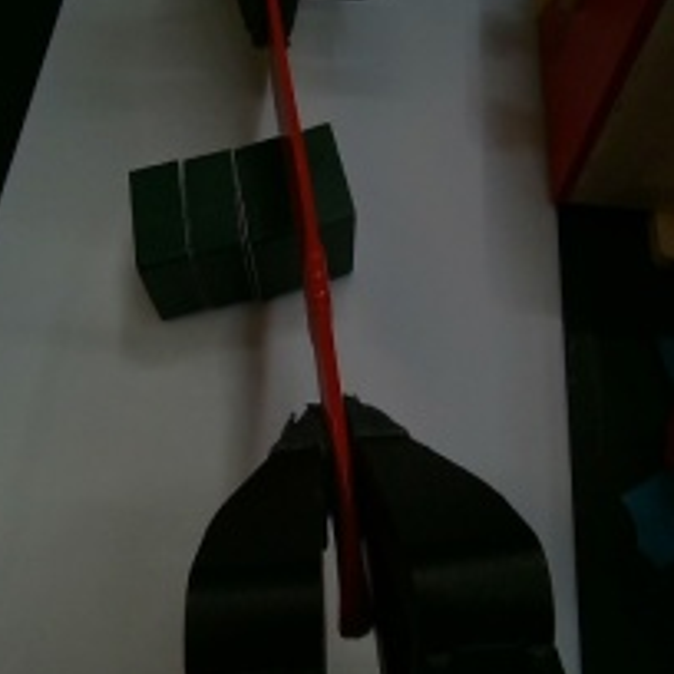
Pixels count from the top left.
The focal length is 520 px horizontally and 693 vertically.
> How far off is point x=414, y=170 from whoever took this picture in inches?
10.3 inches.
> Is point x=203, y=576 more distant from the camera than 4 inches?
No.
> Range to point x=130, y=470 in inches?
8.4 inches.
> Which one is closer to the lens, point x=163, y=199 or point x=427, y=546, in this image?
Point x=427, y=546.
